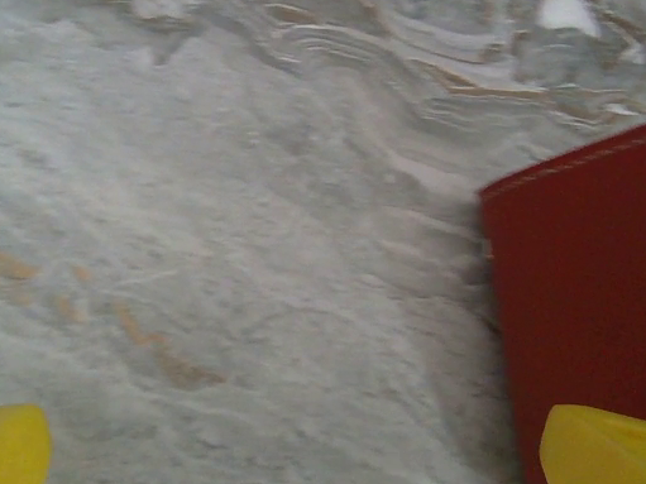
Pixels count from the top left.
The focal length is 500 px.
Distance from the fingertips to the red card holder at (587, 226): 8.0cm.
